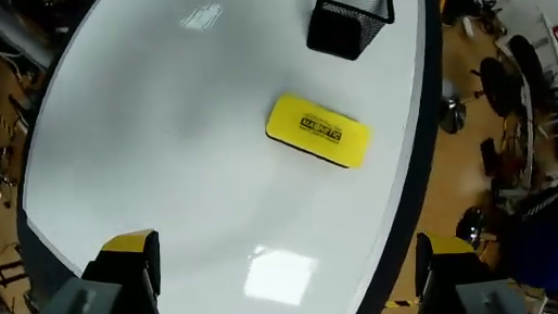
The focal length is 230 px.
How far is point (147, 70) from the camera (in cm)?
25.4
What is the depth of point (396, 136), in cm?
27.9
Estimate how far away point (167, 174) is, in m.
0.239
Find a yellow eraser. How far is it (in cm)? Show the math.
Location: (300, 123)
Edge pixels: (271, 112), (365, 149)
Apparent size = √((365 - 271)² + (149 - 112)²) = 101 px
Real size ≈ 11.0 cm
Depth = focal length × real size / apparent size = 230 × 11.0 / 101 = 25.0 cm
